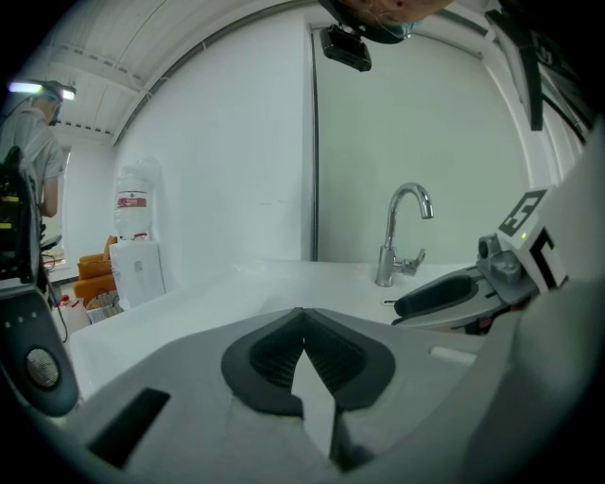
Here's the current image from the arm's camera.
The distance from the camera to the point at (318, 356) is 8.0 cm.
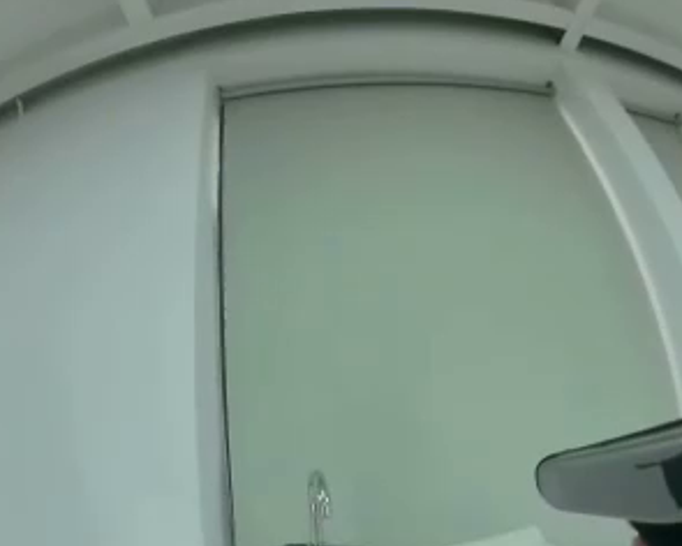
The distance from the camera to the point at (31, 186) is 110.7 cm.
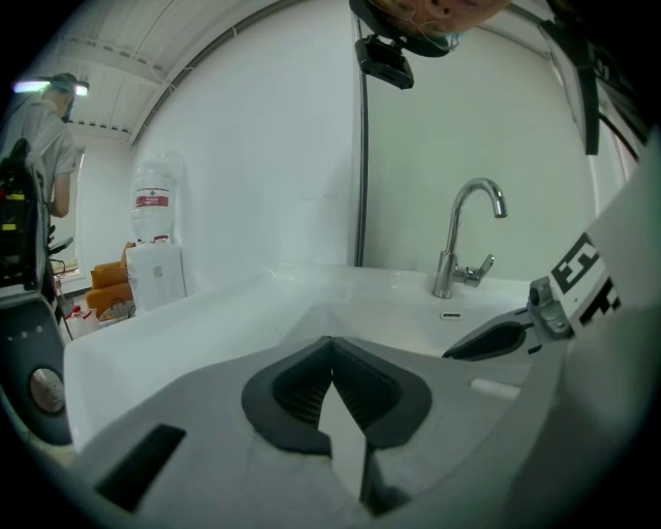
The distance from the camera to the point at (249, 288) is 33.1 cm.
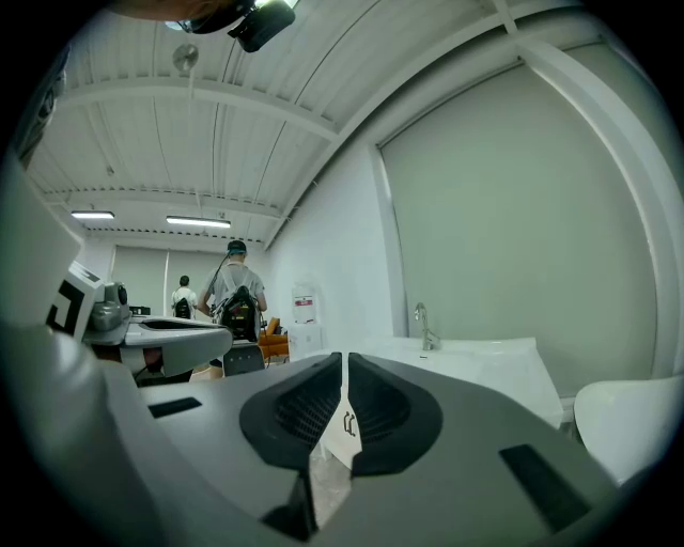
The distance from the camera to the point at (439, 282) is 92.5 cm.
